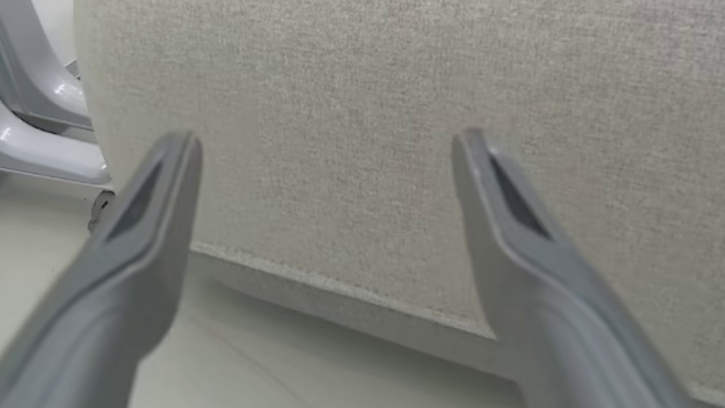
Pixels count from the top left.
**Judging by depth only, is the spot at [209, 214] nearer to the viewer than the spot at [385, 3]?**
No.

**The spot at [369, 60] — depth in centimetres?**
About 28.6 centimetres.

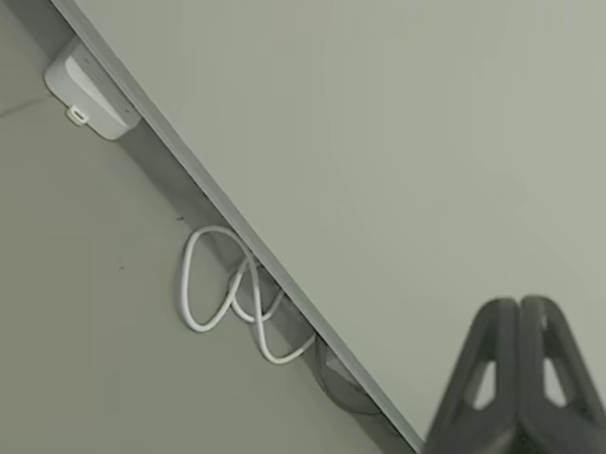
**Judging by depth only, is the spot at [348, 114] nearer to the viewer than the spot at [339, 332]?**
Yes.

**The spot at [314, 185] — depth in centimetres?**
About 78.4 centimetres.

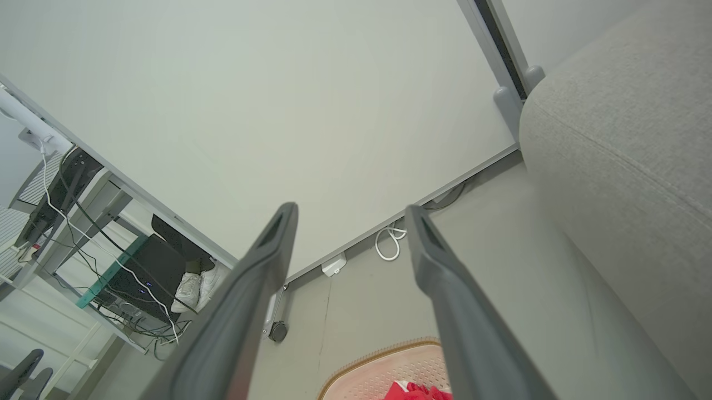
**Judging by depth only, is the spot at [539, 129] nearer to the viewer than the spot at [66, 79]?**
Yes.

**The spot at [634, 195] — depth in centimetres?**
About 21.7 centimetres.

